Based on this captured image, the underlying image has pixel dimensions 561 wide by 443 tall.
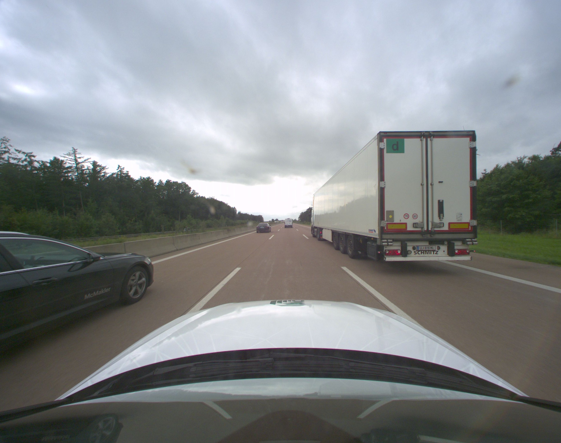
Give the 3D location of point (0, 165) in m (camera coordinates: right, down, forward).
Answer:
(-79.43, -15.11, 58.67)

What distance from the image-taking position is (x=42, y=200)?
61.5 m

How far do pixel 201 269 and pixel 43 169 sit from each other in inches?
3744

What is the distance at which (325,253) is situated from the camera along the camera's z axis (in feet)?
32.4

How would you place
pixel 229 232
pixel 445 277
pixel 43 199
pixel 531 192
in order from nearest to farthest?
pixel 445 277, pixel 229 232, pixel 531 192, pixel 43 199

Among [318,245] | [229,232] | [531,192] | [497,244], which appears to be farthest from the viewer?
[531,192]

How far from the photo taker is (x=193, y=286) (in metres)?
5.05

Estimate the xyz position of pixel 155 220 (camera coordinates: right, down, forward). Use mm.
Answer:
(-42182, 239, 68597)

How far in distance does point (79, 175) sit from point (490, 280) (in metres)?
100

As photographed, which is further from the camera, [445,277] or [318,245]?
[318,245]

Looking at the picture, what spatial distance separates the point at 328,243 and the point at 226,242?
7563 millimetres

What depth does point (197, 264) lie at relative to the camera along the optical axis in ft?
25.4

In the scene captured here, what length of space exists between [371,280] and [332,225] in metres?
6.19

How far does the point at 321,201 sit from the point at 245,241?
21.9 ft

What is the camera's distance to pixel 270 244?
14.2 metres

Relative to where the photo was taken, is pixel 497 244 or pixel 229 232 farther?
pixel 229 232

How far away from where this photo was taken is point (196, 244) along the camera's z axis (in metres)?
14.3

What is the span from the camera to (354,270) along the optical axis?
255 inches

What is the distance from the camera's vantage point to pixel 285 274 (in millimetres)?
6131

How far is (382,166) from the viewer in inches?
214

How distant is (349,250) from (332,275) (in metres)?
3.32

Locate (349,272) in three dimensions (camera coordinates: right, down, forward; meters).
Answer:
(1.94, 1.52, 6.25)

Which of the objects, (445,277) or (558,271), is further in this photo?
(558,271)
